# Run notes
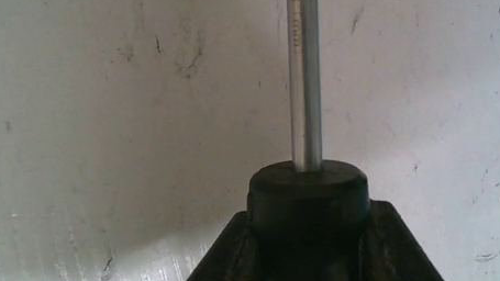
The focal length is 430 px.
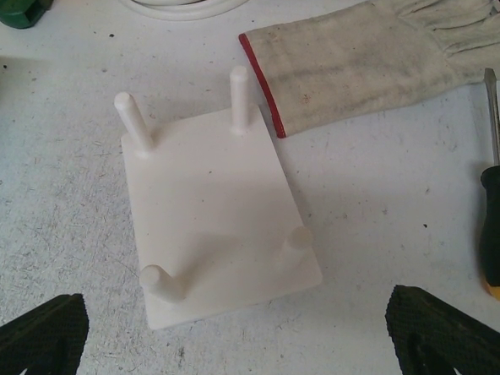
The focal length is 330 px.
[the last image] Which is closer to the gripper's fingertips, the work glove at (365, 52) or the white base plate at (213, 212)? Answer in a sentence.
The closer one is the white base plate.
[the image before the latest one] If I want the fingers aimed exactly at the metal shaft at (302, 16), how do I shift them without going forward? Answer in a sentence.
That's 1 millimetre left and 46 millimetres up.
